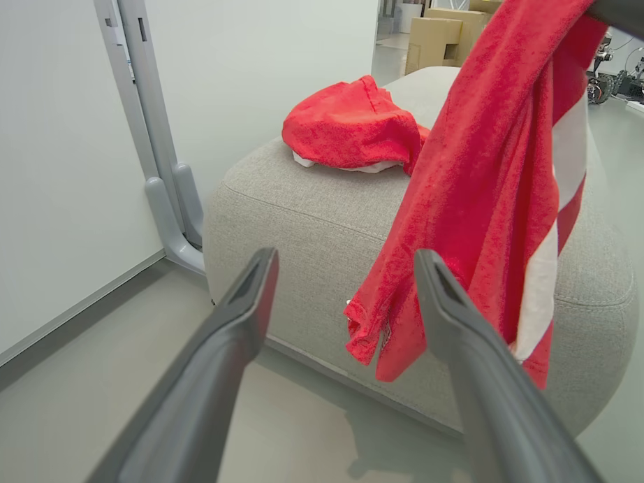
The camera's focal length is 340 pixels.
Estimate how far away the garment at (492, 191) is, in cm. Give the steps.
Real size ≈ 10.0 cm
Edges: (412, 176), (578, 208)
Size in pixels = √((578 - 412)² + (208 - 176)²) = 169 px
Depth = focal length · real size / size in pixels = 340 · 10.0 / 169 = 20.1 cm
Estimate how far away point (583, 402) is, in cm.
33.6
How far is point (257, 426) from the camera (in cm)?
51.6
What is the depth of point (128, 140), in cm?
58.5
